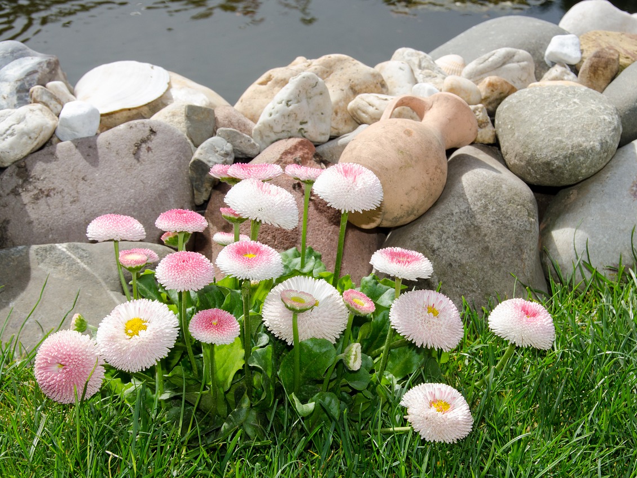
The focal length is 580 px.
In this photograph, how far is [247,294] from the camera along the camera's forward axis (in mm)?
1551

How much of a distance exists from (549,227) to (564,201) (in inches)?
7.0

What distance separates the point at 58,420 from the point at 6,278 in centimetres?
106

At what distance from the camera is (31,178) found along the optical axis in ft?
9.67

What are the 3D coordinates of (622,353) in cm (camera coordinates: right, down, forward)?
(109, 41, 209)

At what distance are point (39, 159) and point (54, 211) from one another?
33 cm

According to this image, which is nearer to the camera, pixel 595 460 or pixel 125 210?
pixel 595 460

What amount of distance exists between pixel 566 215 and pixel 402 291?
118cm

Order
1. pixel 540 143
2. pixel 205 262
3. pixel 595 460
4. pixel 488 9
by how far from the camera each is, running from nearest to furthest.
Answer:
pixel 205 262 < pixel 595 460 < pixel 540 143 < pixel 488 9

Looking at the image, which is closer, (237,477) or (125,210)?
(237,477)

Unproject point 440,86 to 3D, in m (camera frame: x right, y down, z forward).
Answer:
(0.81, -1.02, 3.88)

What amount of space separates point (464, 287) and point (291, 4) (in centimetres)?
468

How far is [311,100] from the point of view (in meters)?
3.12

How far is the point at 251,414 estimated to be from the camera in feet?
5.60

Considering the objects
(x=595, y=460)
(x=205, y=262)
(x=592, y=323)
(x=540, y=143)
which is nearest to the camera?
(x=205, y=262)

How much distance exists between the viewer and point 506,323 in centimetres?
163

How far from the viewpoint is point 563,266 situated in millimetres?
2884

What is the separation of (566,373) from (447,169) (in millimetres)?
1191

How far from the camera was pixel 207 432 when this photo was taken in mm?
1758

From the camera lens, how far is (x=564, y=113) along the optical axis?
291 centimetres

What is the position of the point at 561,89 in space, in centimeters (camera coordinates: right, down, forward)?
(129, -79, 308)

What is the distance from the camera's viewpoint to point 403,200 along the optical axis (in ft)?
8.47
